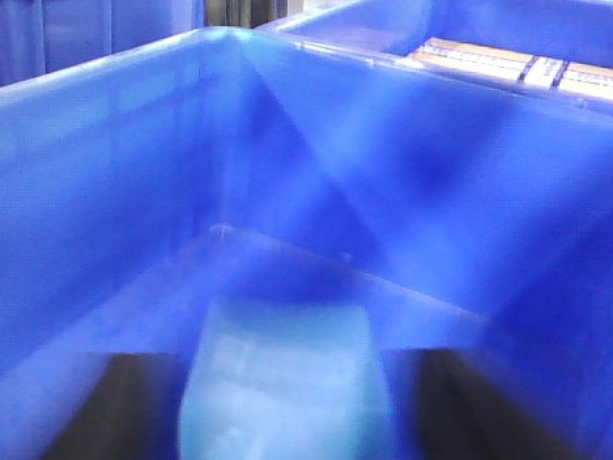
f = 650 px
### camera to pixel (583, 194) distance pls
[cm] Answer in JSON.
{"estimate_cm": 39.4}

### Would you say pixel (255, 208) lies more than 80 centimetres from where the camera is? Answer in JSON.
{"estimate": false}

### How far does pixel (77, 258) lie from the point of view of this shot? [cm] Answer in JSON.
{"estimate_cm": 36.8}

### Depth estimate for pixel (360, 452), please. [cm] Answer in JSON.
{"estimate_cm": 15.5}

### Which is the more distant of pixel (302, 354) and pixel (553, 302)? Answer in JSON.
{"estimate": "pixel (553, 302)"}

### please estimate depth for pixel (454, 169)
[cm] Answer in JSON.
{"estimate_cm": 41.9}

